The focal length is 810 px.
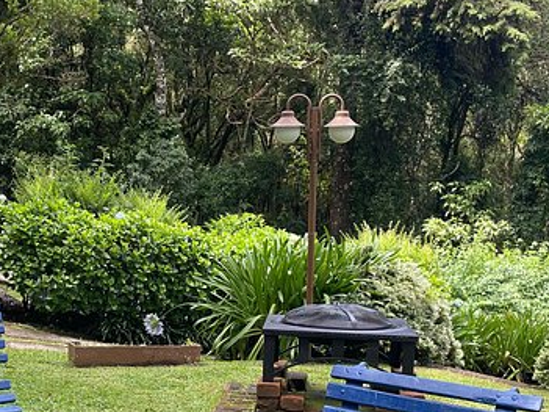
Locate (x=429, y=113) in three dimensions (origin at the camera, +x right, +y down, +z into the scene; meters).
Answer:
(3.56, -2.11, 20.21)

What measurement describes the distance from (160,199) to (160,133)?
23.2 feet

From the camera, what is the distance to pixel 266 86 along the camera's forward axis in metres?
19.3

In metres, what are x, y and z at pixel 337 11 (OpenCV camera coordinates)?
(1.34, -4.37, 19.55)

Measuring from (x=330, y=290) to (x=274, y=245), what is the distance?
2.29 ft

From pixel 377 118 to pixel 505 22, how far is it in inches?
124

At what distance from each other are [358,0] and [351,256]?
12.9 m

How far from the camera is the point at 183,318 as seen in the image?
28.1ft

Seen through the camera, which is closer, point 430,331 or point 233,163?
point 430,331

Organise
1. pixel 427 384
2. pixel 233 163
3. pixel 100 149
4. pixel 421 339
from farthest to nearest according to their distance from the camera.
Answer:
1. pixel 233 163
2. pixel 100 149
3. pixel 421 339
4. pixel 427 384

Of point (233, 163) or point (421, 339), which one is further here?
point (233, 163)

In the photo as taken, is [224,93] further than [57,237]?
Yes

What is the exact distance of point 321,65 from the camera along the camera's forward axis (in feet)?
61.0

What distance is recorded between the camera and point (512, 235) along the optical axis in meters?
19.0

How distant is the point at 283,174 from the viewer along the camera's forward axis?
20.3 meters

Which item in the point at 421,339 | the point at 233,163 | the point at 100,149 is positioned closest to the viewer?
the point at 421,339

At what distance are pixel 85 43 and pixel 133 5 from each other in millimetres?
1311

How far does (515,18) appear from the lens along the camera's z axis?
60.4ft

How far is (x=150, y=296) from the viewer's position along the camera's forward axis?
27.5 feet

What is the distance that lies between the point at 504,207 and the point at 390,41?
16.3ft

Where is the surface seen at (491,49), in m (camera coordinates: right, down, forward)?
(4.65, -3.34, 19.13)

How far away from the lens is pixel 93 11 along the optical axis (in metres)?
15.2

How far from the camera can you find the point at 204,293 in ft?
27.7
